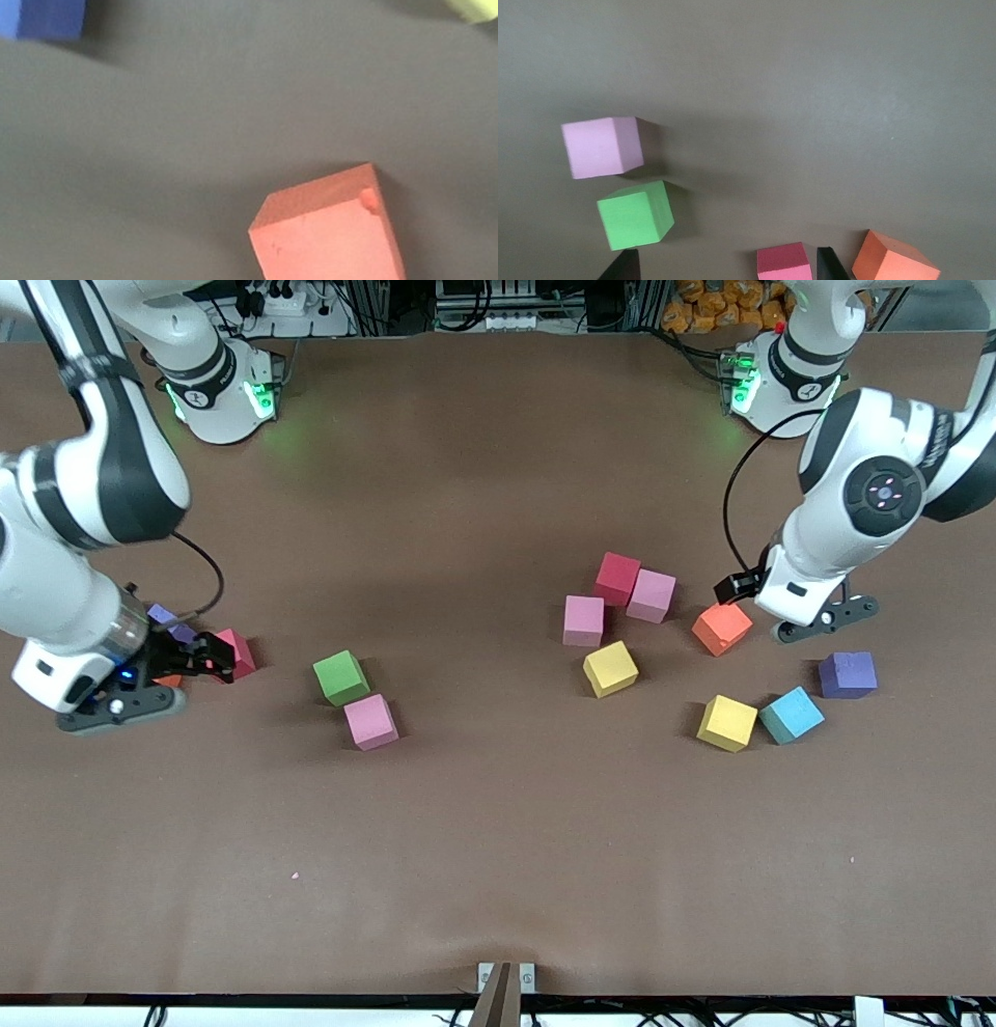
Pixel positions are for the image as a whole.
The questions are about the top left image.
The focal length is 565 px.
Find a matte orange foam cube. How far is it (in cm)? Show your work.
Pixel: (331, 251)
Opposite edges: (263, 276), (394, 239)
Size in the image = sqrt((394 - 263)^2 + (276 - 239)^2) = 136 px
Physical size: about 6.2 cm
Depth = focal length * physical size / size in the image = 565 * 6.2 / 136 = 25.8 cm
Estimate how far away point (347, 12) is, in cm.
27.9
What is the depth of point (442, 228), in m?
0.309
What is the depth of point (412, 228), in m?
0.311
